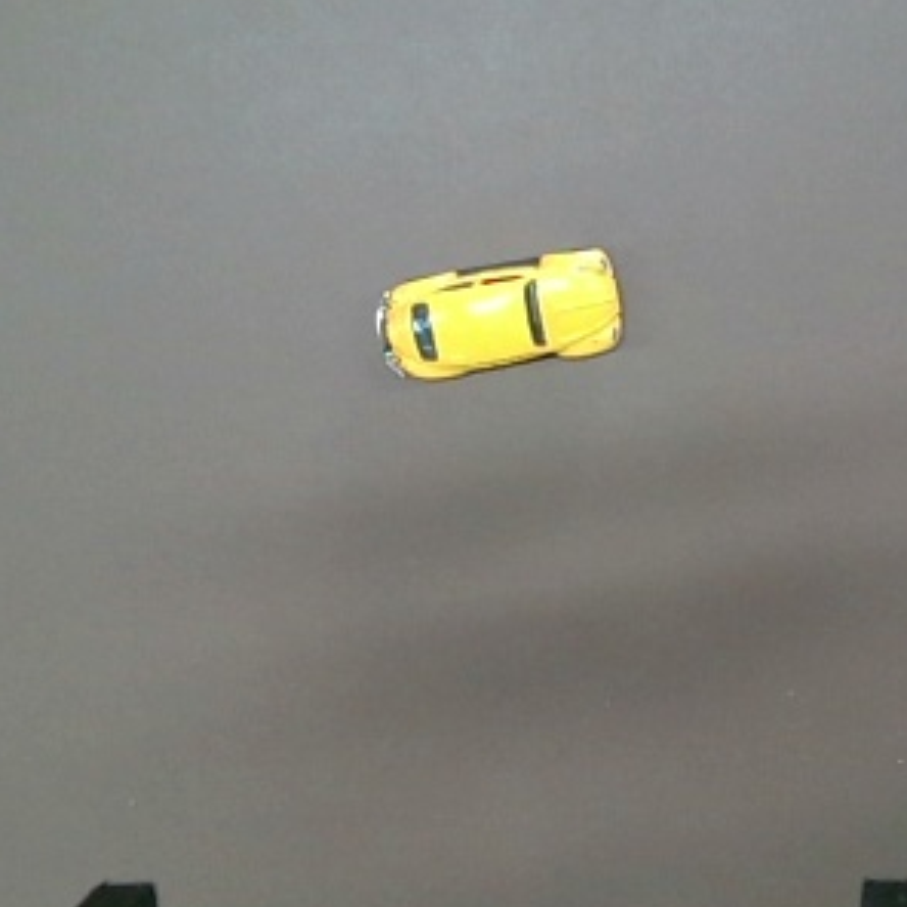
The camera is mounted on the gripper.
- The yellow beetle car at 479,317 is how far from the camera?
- 519 mm.
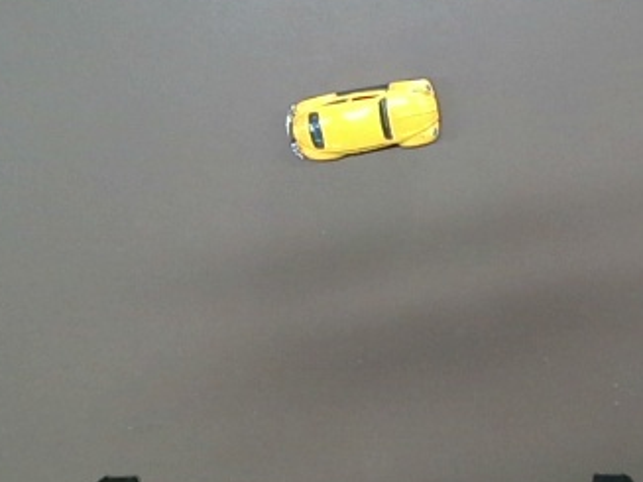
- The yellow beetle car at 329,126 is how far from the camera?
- 536 mm.
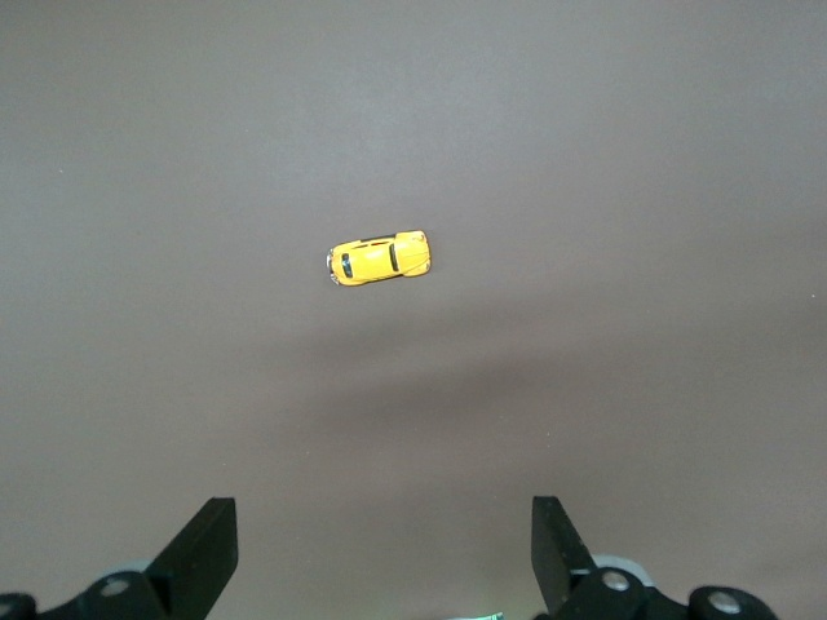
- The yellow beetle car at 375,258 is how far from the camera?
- 520 mm.
